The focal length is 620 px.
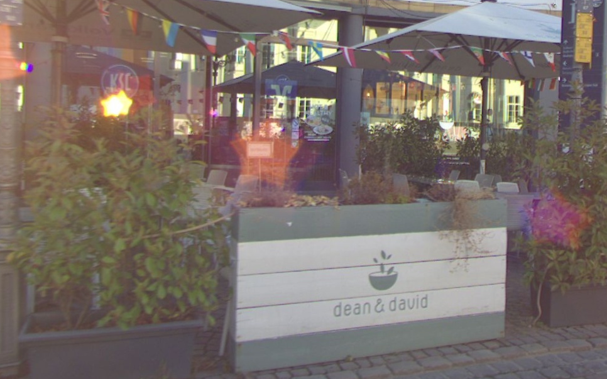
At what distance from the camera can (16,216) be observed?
3.85m

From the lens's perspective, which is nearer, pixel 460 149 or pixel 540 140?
pixel 540 140

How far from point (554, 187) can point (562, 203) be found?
299 millimetres

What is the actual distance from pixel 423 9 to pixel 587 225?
30.1 ft

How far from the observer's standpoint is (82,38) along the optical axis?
8.91m

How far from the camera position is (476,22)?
22.6 ft

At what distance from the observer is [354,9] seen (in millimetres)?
12663

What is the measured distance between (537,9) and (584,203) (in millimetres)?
4708

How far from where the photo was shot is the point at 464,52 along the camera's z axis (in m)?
10.4

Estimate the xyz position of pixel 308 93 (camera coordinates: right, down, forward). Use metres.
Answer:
(0.21, -3.00, 20.07)

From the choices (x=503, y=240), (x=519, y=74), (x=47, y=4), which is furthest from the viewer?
(x=519, y=74)

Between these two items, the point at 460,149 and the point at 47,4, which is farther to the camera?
the point at 460,149

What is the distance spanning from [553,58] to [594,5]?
1.07 m

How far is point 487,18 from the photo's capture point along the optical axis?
23.5 ft

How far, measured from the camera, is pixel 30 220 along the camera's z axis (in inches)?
142

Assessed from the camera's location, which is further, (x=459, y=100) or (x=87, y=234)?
(x=459, y=100)

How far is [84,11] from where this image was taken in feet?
26.9

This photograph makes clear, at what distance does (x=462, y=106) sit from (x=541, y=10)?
52290 millimetres

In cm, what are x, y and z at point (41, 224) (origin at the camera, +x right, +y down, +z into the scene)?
(-140, 18, 352)

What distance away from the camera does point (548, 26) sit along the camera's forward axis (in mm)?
7354

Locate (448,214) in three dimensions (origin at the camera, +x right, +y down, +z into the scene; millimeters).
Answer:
(1024, 168, 4323)

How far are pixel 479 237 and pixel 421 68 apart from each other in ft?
12.9

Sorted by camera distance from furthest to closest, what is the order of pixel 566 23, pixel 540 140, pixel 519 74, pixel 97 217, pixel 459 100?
pixel 459 100, pixel 519 74, pixel 566 23, pixel 540 140, pixel 97 217
